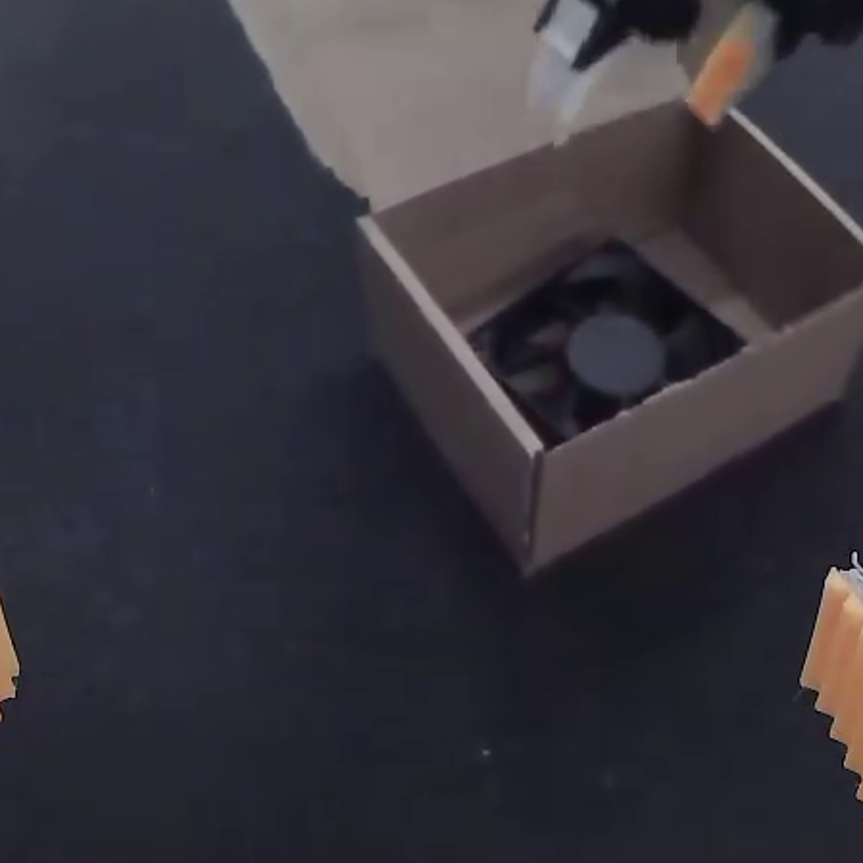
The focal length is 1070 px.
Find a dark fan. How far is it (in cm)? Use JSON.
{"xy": [606, 333], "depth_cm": 43.0}
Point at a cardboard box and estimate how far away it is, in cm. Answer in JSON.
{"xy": [717, 208], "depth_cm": 47.1}
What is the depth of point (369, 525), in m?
0.428
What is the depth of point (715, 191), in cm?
46.5
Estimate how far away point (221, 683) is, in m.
0.392
